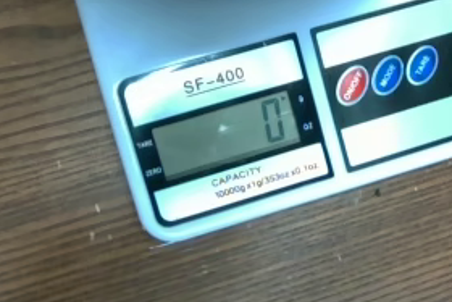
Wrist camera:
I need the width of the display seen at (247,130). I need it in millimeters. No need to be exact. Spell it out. Nineteen millimetres.
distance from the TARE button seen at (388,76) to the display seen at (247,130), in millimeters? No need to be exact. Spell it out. Fifty-eight millimetres.
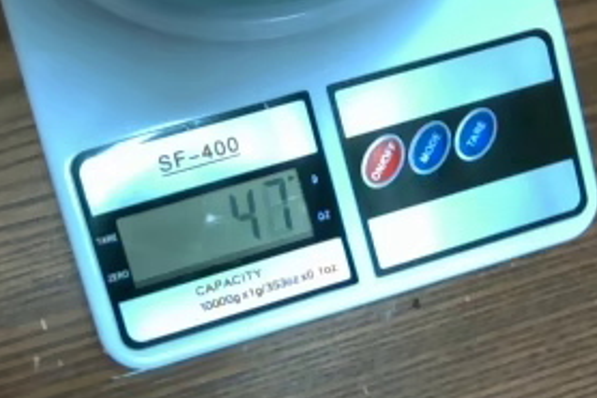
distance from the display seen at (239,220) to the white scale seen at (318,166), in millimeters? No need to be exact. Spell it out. Twenty-seven millimetres.
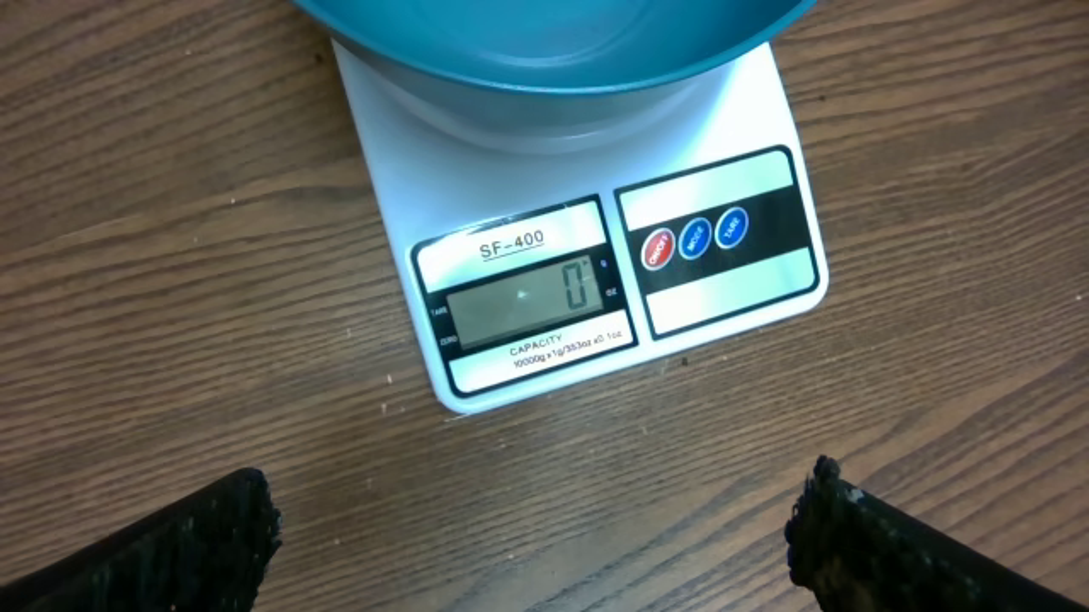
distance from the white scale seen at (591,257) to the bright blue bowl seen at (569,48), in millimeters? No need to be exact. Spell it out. Seventy-four millimetres.
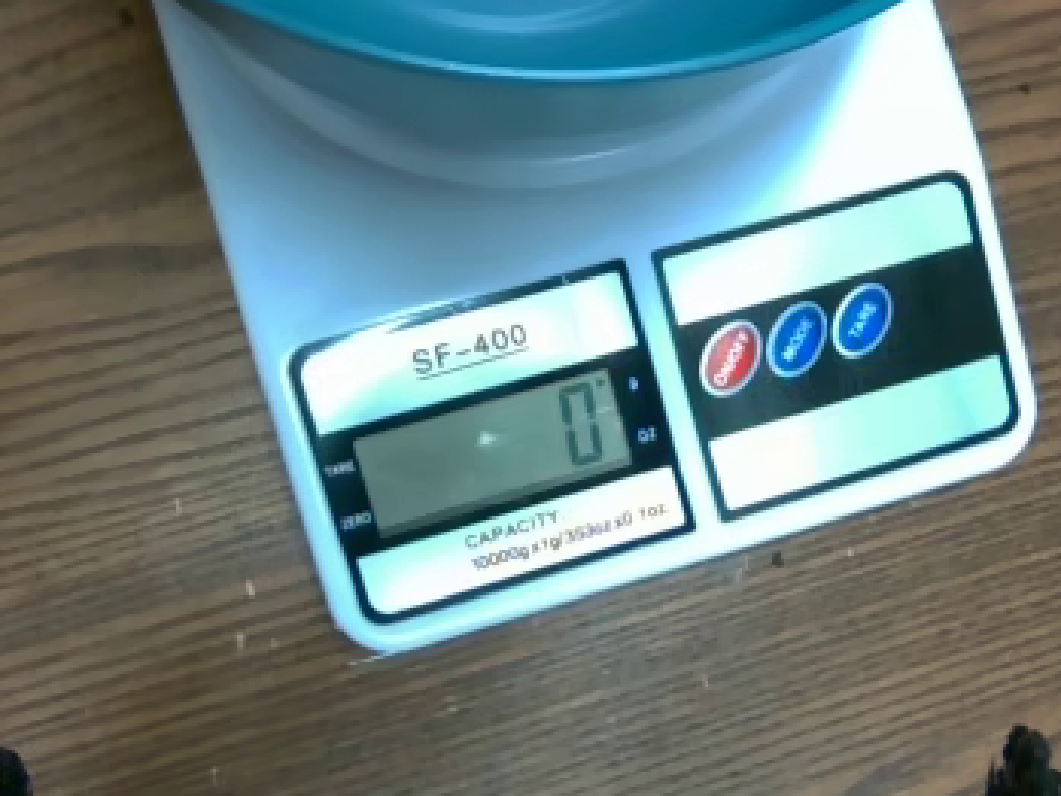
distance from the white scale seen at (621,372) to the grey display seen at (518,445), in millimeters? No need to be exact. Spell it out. Twenty-five millimetres.
